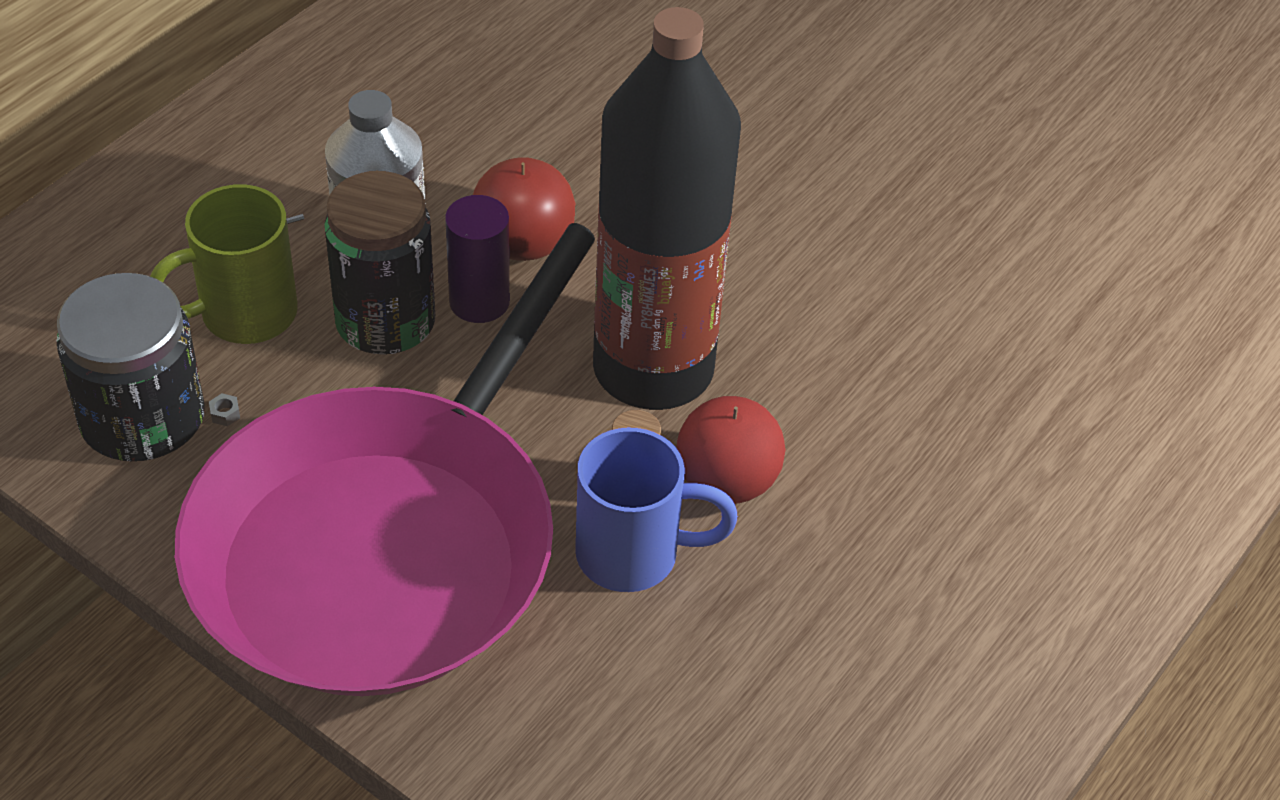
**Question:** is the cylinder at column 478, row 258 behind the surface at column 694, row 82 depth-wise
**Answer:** Yes

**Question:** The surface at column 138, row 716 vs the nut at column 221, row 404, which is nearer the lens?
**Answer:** nut at column 221, row 404

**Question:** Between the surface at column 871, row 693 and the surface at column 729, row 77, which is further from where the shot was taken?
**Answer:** surface at column 729, row 77

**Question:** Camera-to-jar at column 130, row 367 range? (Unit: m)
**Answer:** 1.29

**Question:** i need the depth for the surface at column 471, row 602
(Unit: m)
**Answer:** 1.29

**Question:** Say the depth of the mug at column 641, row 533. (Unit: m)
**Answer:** 1.26

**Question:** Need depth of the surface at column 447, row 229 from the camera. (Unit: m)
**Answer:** 1.40

